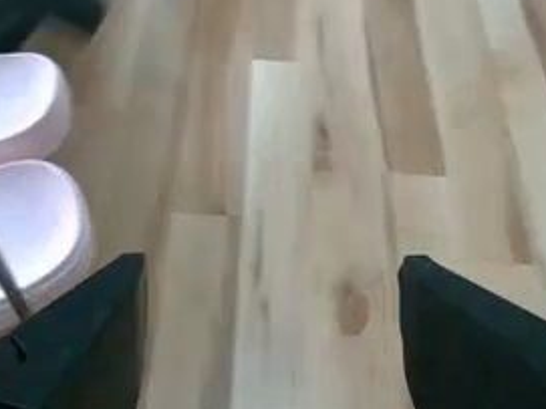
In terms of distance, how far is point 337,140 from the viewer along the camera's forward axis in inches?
17.80

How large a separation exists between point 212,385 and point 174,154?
160mm

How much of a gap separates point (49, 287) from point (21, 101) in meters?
0.116

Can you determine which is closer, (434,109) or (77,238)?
(77,238)

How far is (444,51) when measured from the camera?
0.514 metres

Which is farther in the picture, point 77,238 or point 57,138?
point 57,138

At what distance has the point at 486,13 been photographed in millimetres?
546

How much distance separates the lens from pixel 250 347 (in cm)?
36.1

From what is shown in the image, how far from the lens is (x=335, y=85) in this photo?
48.5 cm

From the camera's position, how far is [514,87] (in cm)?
49.5

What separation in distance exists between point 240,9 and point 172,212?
0.683 feet

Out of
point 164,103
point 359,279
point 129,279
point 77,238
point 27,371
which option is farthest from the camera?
point 164,103

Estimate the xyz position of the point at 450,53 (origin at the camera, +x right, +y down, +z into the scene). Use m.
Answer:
(0.137, -0.118, 0.514)

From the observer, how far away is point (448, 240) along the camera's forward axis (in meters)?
0.410

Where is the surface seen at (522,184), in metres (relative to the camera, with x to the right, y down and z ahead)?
(0.163, -0.014, 0.441)

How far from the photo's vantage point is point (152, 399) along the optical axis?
0.339 m

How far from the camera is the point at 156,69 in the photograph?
1.577ft

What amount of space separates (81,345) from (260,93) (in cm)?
41.4

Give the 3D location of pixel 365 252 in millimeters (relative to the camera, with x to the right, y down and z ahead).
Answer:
(55, 29, 401)

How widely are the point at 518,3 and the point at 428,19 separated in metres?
0.084

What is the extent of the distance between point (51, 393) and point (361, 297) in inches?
13.05

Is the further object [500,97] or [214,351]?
[500,97]

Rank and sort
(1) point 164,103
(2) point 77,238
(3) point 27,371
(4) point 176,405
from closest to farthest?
(3) point 27,371 → (2) point 77,238 → (4) point 176,405 → (1) point 164,103
